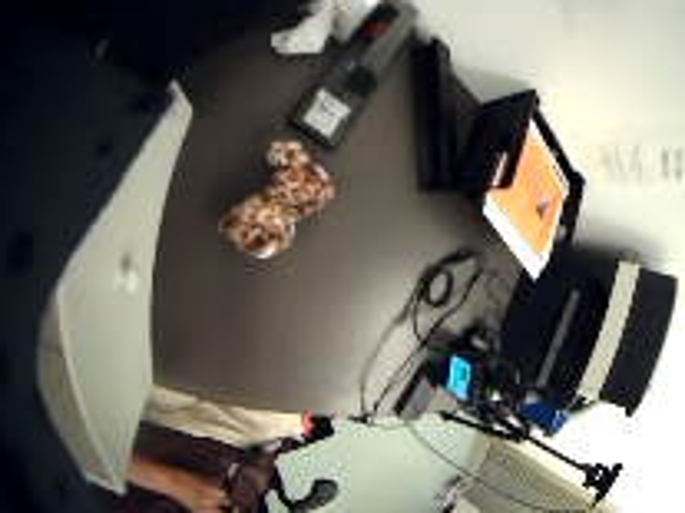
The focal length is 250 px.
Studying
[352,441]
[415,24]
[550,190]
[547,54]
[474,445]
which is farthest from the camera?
[474,445]

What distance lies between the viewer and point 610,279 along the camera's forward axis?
71.2cm

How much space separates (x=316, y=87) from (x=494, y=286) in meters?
0.601

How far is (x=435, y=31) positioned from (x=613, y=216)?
771mm

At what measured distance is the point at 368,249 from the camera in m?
0.427

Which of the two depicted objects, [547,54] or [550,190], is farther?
[550,190]

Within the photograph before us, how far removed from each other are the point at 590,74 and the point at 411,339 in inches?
24.17

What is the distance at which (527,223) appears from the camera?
0.429m

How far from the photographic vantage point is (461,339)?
1.820ft

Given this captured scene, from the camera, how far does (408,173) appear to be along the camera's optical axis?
0.426 m

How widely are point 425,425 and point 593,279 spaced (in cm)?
173.1

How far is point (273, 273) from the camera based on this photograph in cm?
37.5

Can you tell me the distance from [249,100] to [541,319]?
43.71 inches

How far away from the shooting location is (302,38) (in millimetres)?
277

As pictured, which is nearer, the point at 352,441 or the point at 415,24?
the point at 415,24

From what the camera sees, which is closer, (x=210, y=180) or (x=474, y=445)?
(x=210, y=180)

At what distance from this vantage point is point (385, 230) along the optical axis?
431 mm

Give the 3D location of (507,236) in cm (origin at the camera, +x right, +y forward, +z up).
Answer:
(31.3, 40.7, 3.5)

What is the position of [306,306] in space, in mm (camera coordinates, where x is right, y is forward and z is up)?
(-59, 403, -78)

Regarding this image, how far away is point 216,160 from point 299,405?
419 mm

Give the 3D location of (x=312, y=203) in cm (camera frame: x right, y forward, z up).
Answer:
(-4.1, 33.4, 7.0)

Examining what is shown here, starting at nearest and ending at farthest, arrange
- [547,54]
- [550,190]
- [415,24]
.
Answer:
[547,54] → [415,24] → [550,190]

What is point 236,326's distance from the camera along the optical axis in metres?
0.367
